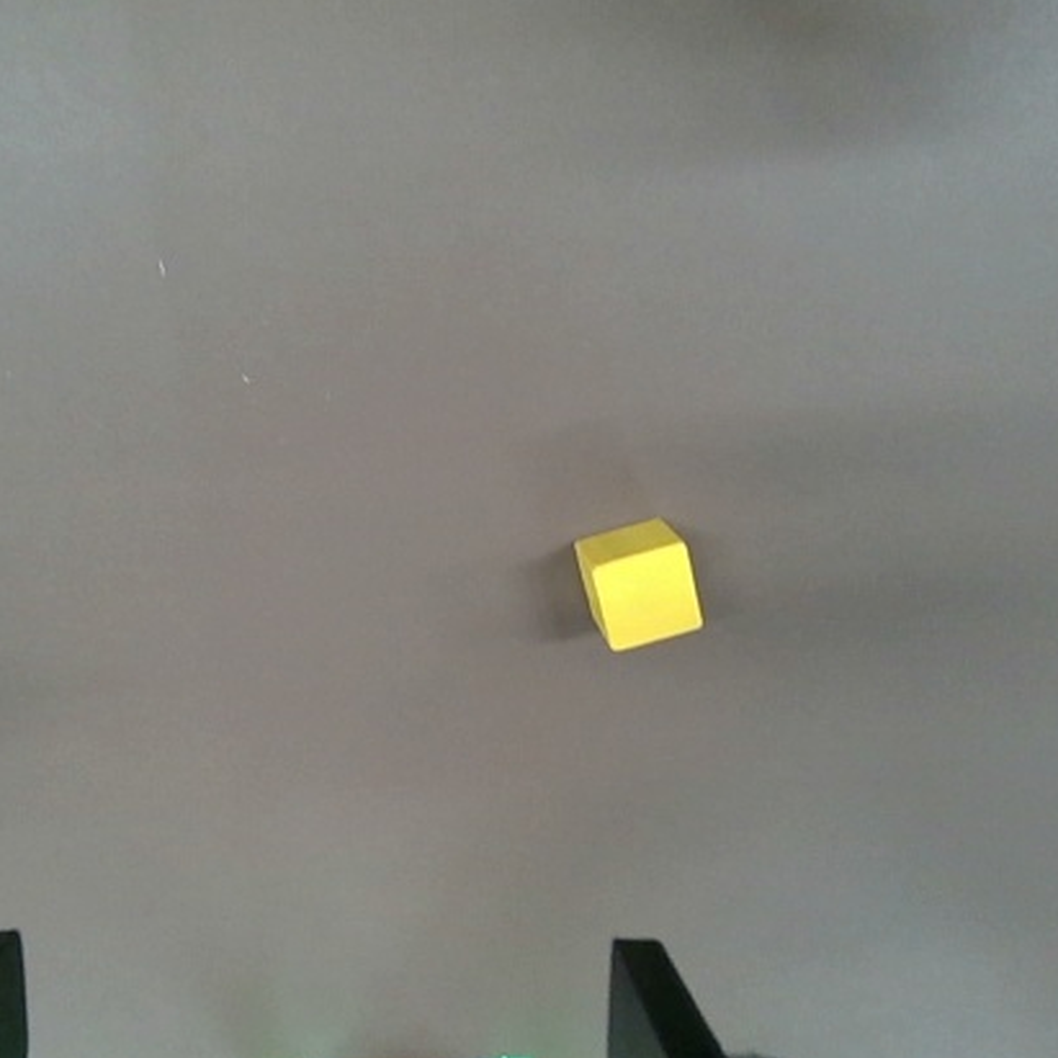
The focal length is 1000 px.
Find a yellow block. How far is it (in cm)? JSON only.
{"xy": [634, 570], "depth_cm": 50.3}
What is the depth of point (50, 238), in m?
0.49
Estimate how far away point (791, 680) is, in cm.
57.5
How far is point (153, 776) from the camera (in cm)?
59.1
